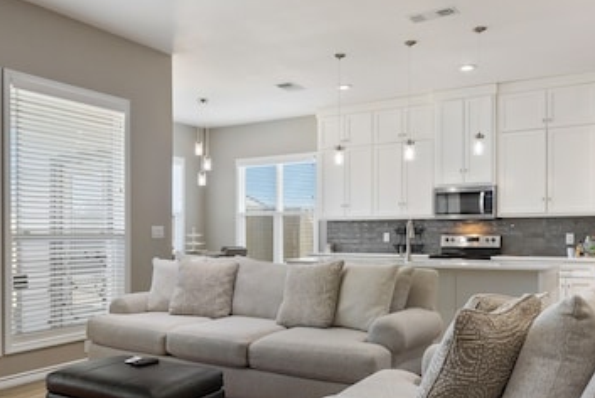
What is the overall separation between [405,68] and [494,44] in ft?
3.30

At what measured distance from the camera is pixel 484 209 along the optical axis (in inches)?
274

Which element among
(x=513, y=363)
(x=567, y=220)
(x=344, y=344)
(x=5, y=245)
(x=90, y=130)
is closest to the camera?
(x=513, y=363)

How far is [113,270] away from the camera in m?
5.26

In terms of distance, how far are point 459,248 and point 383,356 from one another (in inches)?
176

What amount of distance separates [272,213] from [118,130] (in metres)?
3.94

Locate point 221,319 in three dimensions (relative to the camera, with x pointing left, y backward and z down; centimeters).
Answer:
(56, -417, 89)

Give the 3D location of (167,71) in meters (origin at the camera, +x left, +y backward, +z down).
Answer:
(1.31, -5.92, -1.26)

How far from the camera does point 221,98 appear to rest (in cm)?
769

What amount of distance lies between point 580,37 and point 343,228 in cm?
385

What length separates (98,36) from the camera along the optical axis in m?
5.19

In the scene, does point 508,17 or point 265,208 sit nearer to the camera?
point 508,17

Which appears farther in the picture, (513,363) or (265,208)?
(265,208)

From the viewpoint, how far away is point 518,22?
16.8 ft

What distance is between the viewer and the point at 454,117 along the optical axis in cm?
720

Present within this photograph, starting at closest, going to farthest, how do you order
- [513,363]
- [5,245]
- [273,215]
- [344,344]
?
[513,363] → [344,344] → [5,245] → [273,215]

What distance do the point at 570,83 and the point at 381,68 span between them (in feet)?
6.91

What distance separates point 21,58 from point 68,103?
522mm

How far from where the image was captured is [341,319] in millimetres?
3781

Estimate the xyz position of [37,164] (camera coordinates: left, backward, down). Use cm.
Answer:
(210, -465, -27)

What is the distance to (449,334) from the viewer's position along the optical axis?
64.1 inches

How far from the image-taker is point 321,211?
26.9 ft

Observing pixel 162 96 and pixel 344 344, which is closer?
pixel 344 344
